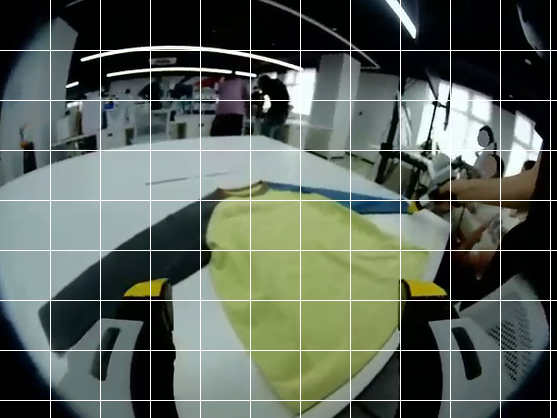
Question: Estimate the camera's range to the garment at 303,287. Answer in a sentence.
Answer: The garment at 303,287 has a depth from the camera of 9.4 inches.

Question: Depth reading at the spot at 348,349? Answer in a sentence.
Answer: From the viewpoint of this photo, the spot at 348,349 is 6.2 inches away.

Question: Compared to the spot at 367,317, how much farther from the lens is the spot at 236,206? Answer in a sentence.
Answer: Seen from the camera, the spot at 236,206 lies further off than the spot at 367,317 by about 7.3 inches.

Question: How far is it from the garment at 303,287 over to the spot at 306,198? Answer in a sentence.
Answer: The distance separating the garment at 303,287 and the spot at 306,198 is roughly 9.8 inches.

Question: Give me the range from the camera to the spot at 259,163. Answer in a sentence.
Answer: The estimated depth of the spot at 259,163 from the camera is 26.8 inches.

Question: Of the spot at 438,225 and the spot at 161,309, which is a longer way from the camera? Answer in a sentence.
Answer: From the camera's viewpoint, the farther of the spot at 438,225 and the spot at 161,309 is the spot at 438,225.

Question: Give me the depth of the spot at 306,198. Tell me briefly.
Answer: The depth of the spot at 306,198 is 17.8 inches.

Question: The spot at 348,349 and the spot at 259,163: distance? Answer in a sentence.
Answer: A string stretched from the spot at 348,349 to the spot at 259,163 would measure 24.6 inches.

